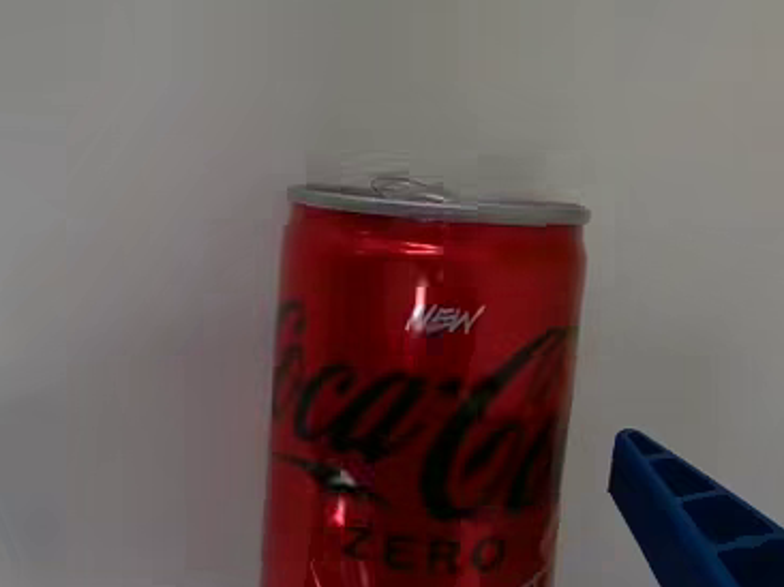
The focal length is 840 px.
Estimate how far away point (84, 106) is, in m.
0.158
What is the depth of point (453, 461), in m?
0.126
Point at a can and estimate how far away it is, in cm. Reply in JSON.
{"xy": [423, 397], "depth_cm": 12.6}
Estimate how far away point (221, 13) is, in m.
0.163
